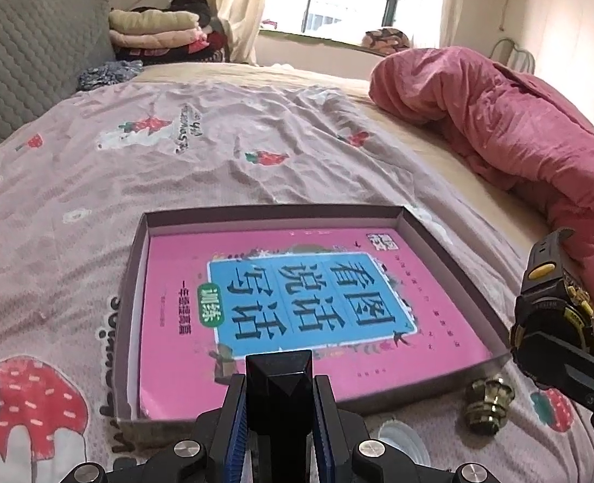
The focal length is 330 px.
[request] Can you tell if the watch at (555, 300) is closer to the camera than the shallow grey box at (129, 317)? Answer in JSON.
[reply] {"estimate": true}
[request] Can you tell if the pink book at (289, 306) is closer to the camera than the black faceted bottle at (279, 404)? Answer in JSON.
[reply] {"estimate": false}
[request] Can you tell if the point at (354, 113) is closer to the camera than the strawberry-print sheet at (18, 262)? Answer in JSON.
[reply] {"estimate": false}
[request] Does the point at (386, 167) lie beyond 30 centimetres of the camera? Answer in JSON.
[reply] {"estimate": true}
